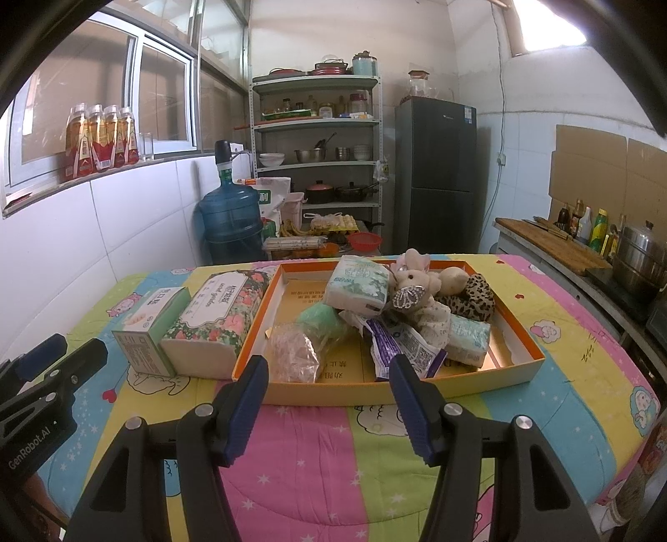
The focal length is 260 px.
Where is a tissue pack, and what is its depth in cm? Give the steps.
Position in the image: (361, 283)
Opposite edges: (330, 276), (388, 295)
Size in pixels = √((388 − 330)² + (295 − 276)²) = 61 px
Real size ≈ 5.7 cm
Depth = focal length × real size / size in pixels = 260 × 5.7 / 61 = 24.3 cm
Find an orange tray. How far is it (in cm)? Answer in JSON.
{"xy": [519, 334], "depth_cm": 23.0}
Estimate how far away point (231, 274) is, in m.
0.307
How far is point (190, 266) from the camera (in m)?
0.897
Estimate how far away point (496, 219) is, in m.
1.031
